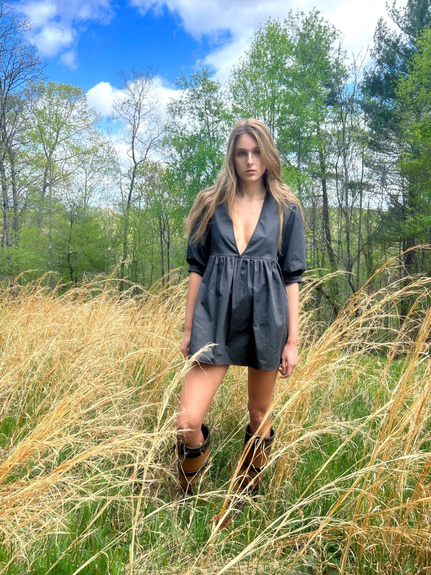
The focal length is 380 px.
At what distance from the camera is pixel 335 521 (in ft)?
4.43

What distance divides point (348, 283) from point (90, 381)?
1152 centimetres

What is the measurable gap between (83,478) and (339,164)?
13395mm

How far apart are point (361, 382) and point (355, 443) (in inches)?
39.5

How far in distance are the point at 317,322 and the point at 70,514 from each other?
2.94 m

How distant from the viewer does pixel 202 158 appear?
61.1 feet

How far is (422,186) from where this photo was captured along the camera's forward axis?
40.2 feet

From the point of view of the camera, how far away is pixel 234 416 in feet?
7.73

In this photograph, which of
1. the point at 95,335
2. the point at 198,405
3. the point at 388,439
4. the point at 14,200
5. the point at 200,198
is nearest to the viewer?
the point at 388,439

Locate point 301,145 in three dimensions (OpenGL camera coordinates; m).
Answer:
(3.41, 5.63, -15.12)

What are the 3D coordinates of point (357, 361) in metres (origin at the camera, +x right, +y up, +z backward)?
(1.18, -0.61, -3.17)

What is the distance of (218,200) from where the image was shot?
1883mm

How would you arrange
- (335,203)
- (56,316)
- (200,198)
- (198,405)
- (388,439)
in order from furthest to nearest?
(335,203) → (56,316) → (200,198) → (198,405) → (388,439)

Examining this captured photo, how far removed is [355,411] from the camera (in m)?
2.69

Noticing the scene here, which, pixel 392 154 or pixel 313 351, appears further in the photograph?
pixel 392 154

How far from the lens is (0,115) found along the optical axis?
49.3ft

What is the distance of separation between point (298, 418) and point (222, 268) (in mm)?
1154

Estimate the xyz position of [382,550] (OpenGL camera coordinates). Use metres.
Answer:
(0.56, -0.89, -1.29)

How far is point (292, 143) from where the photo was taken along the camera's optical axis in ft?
50.1

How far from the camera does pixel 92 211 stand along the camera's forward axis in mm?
21812

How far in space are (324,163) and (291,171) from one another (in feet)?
4.12

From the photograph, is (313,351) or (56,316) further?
(56,316)

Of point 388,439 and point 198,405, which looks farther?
point 198,405
